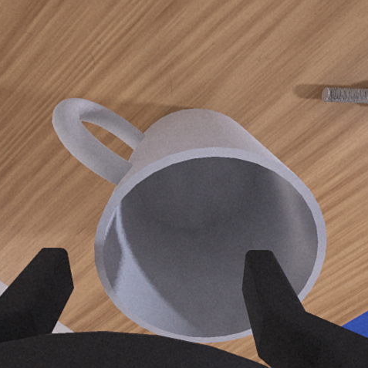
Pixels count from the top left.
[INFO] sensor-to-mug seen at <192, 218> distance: 7.6 inches
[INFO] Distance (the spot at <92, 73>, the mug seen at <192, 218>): 4.2 inches
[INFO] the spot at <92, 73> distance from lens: 6.4 inches
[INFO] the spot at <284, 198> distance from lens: 5.3 inches
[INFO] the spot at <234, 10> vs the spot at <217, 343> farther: the spot at <217, 343>
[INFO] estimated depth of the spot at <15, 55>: 6.2 inches
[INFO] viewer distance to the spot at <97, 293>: 8.7 inches
